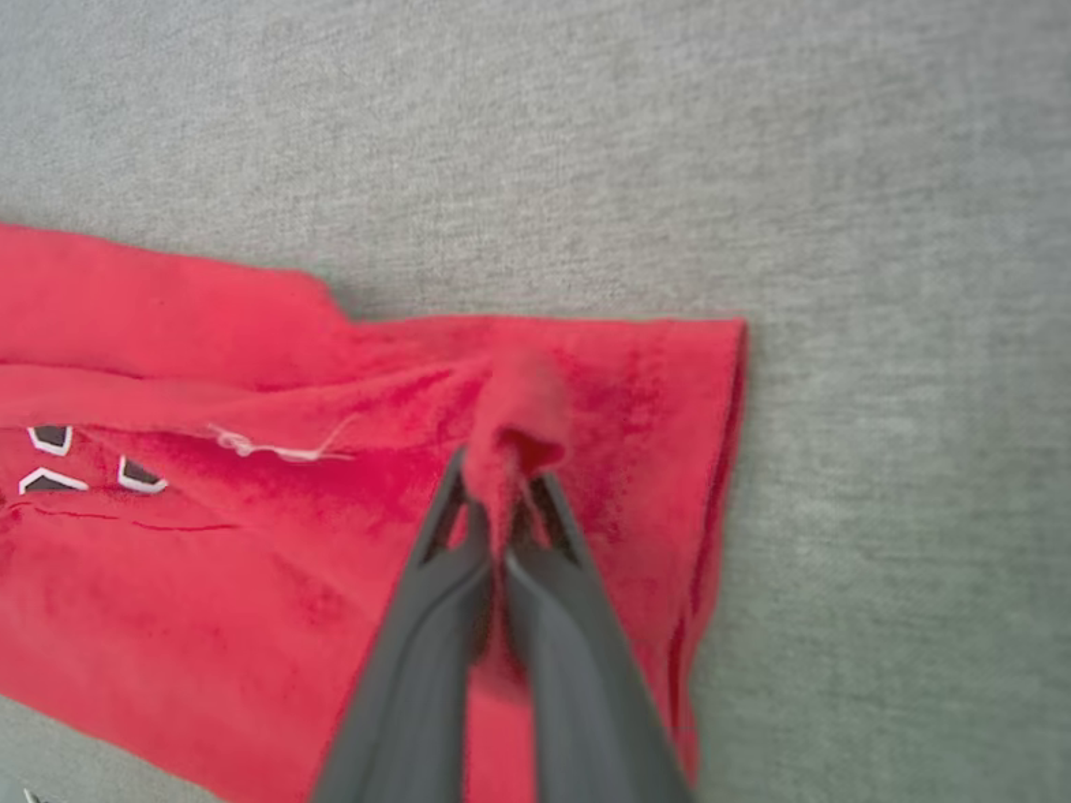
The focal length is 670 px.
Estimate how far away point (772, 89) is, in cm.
12.1
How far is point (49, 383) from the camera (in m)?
0.190
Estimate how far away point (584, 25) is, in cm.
14.2
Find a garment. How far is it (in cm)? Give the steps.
Position in the image: (164, 529)
Edges: (131, 754), (204, 258)
Size in the image = √((204 - 131)² + (754 - 258)²) = 501 px
Real size ≈ 13.6 cm
Distance from the camera = focal length · real size / size in the image = 670 · 13.6 / 501 = 18.2 cm
